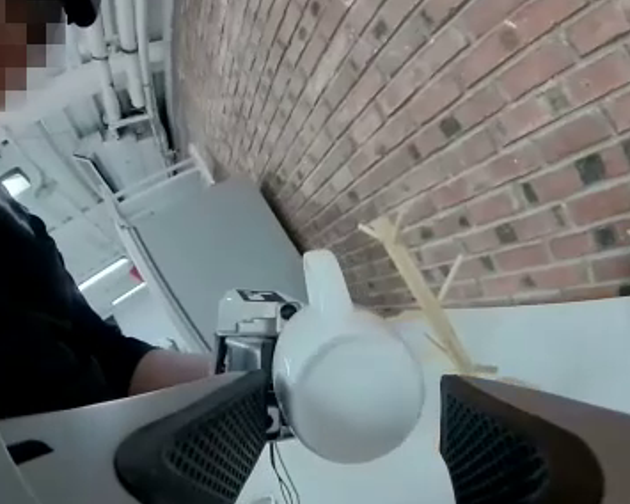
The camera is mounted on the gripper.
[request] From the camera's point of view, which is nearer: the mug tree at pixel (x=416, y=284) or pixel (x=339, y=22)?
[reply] the mug tree at pixel (x=416, y=284)
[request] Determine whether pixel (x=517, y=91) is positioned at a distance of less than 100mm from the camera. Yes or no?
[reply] no
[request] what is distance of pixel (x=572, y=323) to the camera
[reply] ~33.5cm
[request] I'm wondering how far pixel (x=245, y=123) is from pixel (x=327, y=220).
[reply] ~54.8cm
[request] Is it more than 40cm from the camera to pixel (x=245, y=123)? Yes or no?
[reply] yes
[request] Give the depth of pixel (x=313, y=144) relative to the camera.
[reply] ~78.1cm
